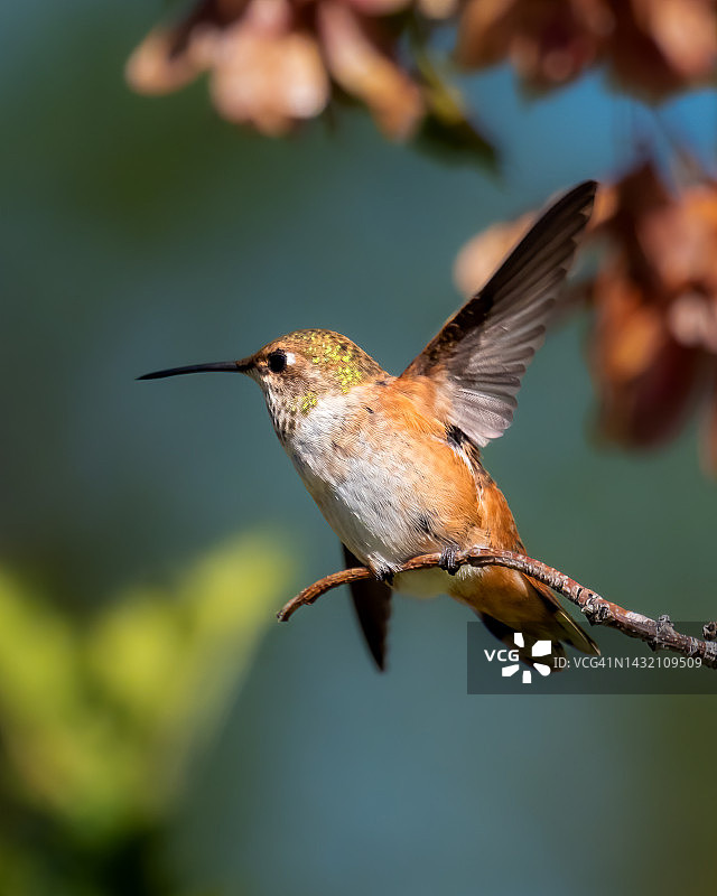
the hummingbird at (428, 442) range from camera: 237 mm
